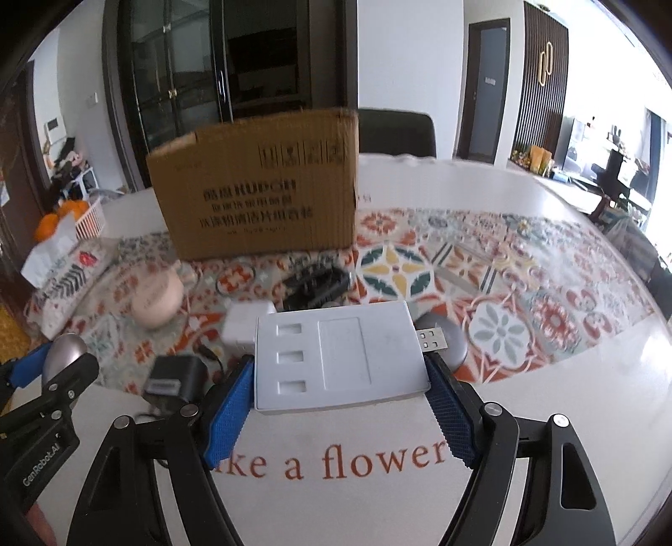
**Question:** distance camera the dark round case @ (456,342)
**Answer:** 7.3 in.

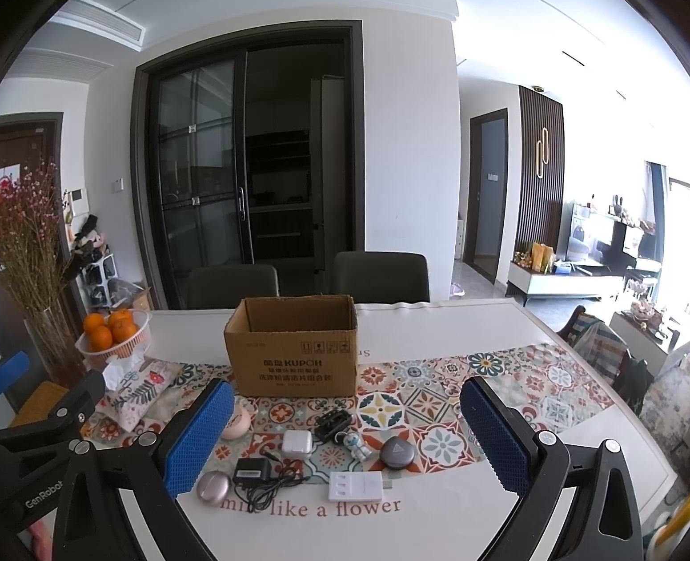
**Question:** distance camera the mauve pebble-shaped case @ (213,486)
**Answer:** 10.7 in.

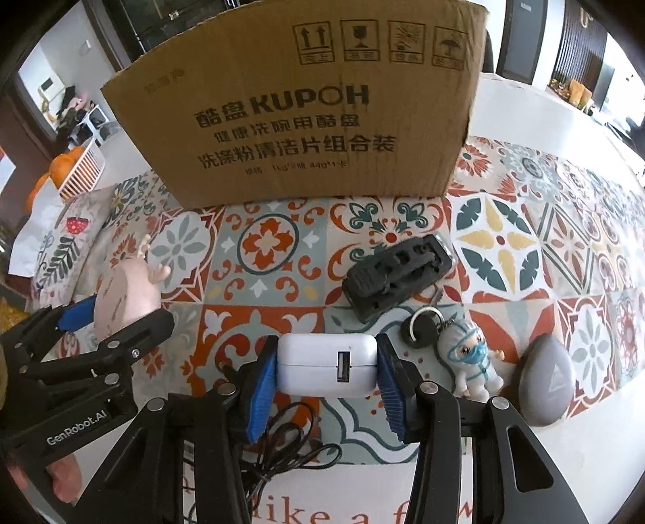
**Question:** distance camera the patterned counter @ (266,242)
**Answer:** 7.2 in.

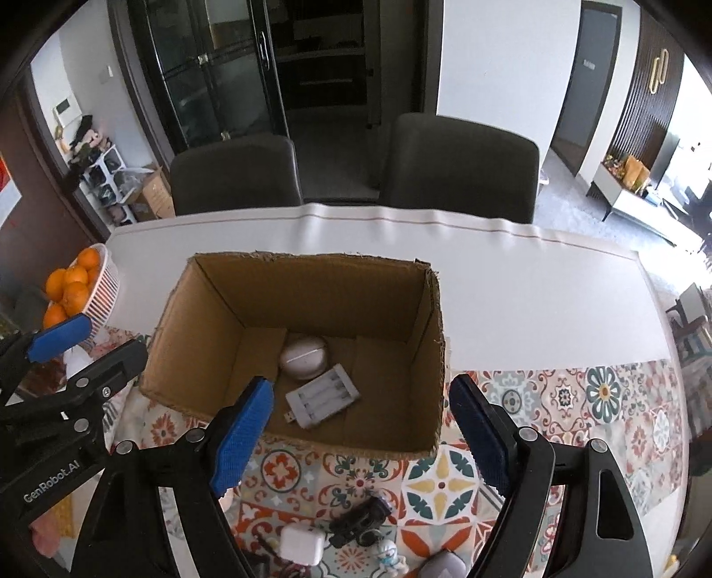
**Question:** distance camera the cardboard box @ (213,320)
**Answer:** 11.1 in.

